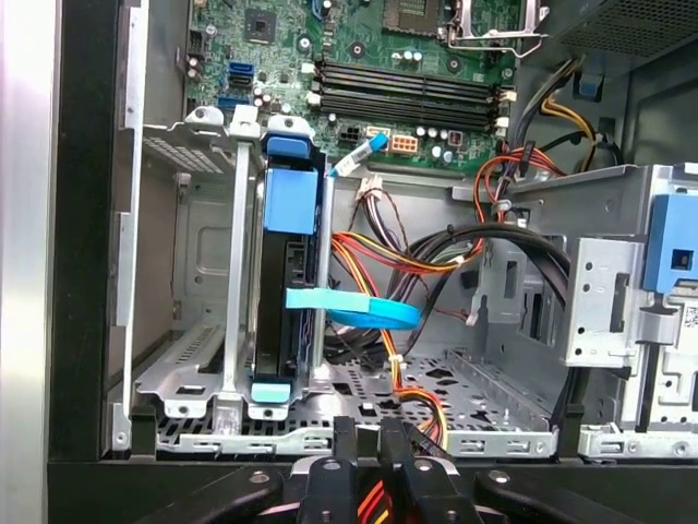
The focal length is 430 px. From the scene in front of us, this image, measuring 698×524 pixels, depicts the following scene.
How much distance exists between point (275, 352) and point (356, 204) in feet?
0.582

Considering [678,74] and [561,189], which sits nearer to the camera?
[561,189]

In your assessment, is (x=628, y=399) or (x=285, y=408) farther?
(x=628, y=399)

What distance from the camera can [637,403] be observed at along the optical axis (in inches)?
8.29

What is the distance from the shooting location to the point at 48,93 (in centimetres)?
15.5

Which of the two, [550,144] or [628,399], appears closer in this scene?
[628,399]

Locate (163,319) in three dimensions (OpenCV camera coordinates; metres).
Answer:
(-0.127, 0.035, 0.294)

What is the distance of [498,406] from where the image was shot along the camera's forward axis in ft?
0.841

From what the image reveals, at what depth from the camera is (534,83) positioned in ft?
1.157

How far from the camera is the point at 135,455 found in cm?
17.2

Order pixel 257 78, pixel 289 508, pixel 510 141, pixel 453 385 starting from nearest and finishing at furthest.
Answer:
1. pixel 289 508
2. pixel 453 385
3. pixel 257 78
4. pixel 510 141

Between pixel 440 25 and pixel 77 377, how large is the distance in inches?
12.99

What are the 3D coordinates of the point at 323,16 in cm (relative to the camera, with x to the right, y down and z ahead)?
(-1.9, -18.5, 31.6)

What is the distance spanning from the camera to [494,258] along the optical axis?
304mm

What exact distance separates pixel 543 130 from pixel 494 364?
19.7cm

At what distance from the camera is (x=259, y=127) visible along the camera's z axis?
0.589ft

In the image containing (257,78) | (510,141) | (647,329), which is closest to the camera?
(647,329)

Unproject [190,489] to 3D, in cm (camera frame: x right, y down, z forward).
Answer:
(-6.4, 8.9, 17.2)

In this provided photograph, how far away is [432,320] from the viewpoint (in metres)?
0.362

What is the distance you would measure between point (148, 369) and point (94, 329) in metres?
0.056

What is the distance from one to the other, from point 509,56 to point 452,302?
20.1 cm

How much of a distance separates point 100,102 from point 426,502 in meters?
0.168

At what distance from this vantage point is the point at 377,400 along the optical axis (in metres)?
0.242
